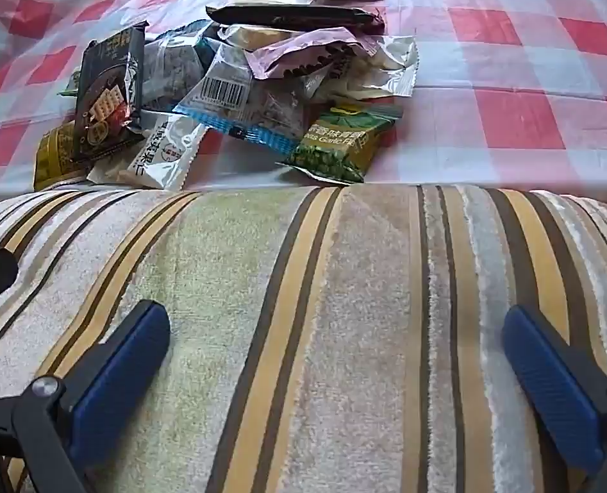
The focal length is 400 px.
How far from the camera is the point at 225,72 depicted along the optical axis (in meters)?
0.21

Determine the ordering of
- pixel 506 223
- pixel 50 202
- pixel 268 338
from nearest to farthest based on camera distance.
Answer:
pixel 268 338 → pixel 506 223 → pixel 50 202

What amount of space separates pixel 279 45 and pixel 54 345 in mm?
207

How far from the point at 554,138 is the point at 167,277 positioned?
0.24 meters

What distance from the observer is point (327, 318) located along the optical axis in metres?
0.11

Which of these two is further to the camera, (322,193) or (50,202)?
(50,202)

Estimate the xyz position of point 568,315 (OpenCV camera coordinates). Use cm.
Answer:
(8.4, 2.5, 10.5)

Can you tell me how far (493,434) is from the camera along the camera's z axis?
0.277ft

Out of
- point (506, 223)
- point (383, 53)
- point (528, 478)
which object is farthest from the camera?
point (383, 53)

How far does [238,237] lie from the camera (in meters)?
0.14

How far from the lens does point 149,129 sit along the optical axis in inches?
9.80

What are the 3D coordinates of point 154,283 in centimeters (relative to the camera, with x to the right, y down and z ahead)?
(-5.2, 1.4, 13.1)

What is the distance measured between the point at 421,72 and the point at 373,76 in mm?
47

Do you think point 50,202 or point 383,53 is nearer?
point 50,202

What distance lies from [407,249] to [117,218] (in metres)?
0.12

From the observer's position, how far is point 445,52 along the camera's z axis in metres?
0.26

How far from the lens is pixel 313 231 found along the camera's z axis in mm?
140

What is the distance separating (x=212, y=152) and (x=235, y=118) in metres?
0.03

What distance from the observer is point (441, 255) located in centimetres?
12.5

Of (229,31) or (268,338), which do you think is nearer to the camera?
(268,338)

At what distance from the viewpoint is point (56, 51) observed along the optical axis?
36.1 centimetres

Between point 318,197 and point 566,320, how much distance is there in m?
0.11

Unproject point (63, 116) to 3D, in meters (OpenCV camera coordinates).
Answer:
(-0.223, -0.109, 0.299)
